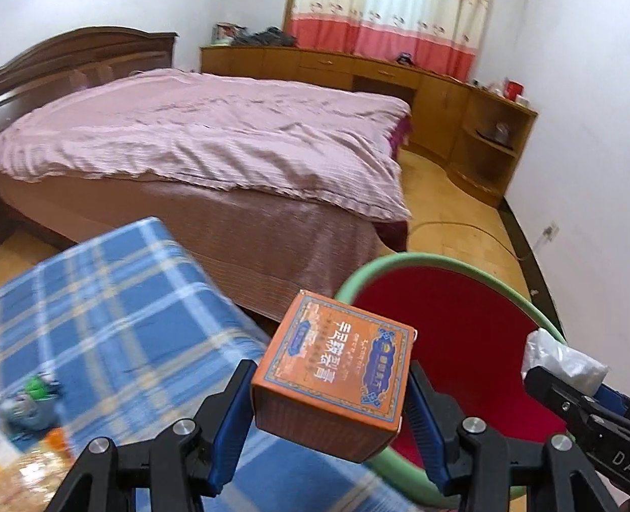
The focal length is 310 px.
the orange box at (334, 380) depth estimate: 89mm
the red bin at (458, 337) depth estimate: 332mm
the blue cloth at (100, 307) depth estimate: 236mm
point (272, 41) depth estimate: 2514mm
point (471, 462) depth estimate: 55mm
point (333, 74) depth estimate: 2529mm
